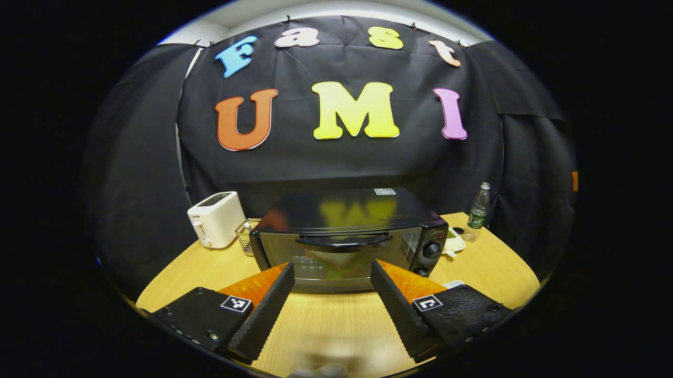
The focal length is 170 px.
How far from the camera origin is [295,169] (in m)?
0.594

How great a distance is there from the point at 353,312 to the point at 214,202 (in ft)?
1.647

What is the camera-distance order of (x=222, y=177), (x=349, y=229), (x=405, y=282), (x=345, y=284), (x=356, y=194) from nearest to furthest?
1. (x=405, y=282)
2. (x=349, y=229)
3. (x=345, y=284)
4. (x=356, y=194)
5. (x=222, y=177)

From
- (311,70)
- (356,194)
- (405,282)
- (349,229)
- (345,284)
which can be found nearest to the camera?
(405,282)

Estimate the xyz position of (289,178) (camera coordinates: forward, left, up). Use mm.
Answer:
(600, 166, 62)

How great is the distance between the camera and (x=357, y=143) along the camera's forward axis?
57.5 cm

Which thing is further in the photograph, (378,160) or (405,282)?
(378,160)

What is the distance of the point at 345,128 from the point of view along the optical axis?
56.9 cm

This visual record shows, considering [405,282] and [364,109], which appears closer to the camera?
[405,282]

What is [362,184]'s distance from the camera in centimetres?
60.7

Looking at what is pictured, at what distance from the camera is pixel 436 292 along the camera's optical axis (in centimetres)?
7.5

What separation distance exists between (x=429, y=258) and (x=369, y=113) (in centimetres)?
56.8

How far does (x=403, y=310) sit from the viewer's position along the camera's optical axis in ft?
0.218

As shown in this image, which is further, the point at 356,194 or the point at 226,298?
the point at 356,194

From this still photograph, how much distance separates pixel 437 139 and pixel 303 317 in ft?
2.550

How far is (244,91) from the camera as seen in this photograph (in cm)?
50.5

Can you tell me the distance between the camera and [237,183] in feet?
1.972

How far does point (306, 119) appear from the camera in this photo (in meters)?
0.555

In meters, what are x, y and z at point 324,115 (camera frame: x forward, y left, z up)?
(0.554, 0.038, 0.324)

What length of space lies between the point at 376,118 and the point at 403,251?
53.6cm

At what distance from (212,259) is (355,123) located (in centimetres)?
69.9

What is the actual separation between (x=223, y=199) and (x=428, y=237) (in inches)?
21.83

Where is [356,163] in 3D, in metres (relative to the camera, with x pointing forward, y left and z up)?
(0.591, -0.078, 0.122)
